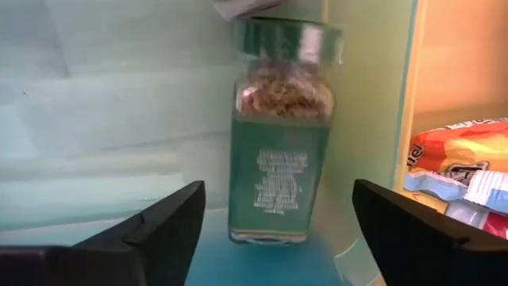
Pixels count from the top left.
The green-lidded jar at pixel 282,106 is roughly 4 centimeters across.
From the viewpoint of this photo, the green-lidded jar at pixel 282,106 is 11 centimeters away.
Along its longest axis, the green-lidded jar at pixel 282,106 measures 10 centimeters.
